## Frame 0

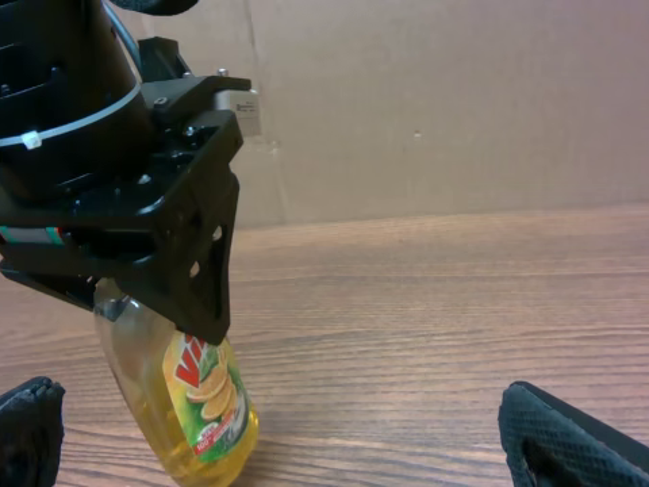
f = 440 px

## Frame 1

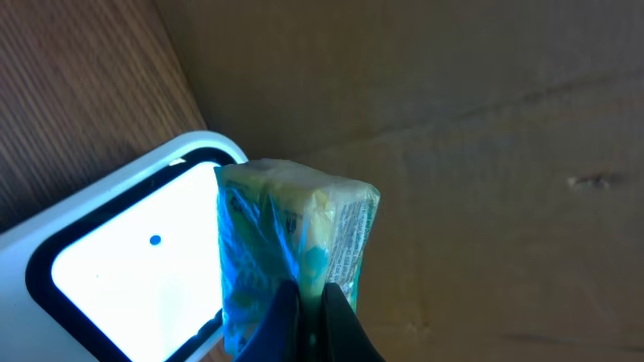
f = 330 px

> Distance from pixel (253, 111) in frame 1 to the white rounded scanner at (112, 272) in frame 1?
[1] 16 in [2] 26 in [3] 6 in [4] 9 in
3
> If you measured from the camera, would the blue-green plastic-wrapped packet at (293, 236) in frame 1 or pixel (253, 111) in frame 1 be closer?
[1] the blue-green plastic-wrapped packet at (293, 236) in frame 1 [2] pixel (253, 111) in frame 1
1
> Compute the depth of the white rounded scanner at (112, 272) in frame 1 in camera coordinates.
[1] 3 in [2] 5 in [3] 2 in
2
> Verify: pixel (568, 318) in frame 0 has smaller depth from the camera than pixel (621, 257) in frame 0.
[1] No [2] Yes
2
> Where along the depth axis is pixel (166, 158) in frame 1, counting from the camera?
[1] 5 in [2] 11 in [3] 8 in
1
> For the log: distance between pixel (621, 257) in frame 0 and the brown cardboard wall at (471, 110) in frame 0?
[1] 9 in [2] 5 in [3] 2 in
1
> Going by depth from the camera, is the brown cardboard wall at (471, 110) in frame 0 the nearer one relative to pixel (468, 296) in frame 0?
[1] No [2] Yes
1
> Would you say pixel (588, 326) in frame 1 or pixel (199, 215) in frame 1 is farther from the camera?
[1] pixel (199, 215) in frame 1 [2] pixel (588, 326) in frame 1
2
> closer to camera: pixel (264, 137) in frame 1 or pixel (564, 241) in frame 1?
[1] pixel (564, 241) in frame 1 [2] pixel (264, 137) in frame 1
1
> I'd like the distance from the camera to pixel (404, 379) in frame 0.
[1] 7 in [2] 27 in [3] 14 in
3
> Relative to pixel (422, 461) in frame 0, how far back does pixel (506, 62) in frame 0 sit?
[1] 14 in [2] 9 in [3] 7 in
2
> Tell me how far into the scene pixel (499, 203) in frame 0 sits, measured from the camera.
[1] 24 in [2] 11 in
1
